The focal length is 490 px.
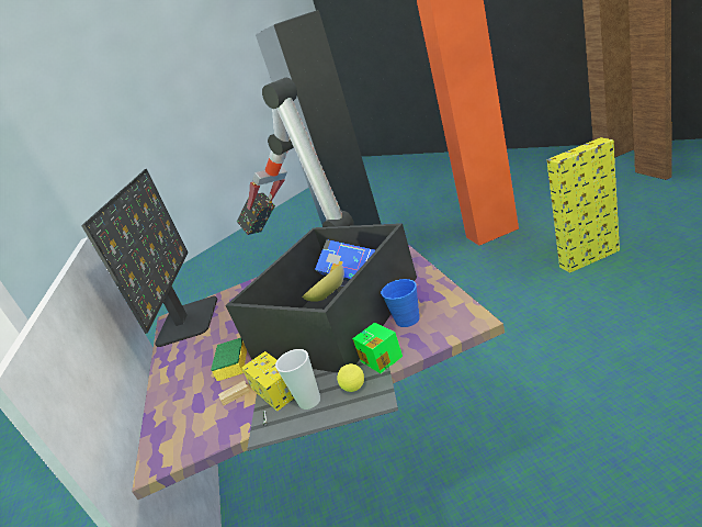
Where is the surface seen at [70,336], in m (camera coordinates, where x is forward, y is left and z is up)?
(1.135, 0.648, -0.169)

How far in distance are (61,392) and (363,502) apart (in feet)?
3.206

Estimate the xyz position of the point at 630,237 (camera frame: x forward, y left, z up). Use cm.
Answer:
(242.0, -137.6, 12.7)

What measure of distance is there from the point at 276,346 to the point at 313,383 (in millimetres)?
190

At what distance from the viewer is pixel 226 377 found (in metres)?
1.213

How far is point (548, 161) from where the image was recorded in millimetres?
2123

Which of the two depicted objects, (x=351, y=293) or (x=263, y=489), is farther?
(x=263, y=489)

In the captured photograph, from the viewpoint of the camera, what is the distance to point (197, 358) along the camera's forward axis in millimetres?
1341

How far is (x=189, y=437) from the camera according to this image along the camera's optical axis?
1.065 metres

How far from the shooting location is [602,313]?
2.001 m

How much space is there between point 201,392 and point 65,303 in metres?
0.387

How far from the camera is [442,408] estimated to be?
1.804 meters

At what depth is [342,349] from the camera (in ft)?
3.512

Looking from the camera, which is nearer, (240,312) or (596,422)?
(240,312)

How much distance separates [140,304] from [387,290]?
642 millimetres

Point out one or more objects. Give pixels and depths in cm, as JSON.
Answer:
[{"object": "monitor", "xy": [147, 259], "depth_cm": 139.4}, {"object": "sponge", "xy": [229, 359], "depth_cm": 121.6}, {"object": "ball", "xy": [350, 378], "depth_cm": 100.7}, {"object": "cup", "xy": [299, 378], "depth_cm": 98.6}]

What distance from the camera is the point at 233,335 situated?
4.576 feet
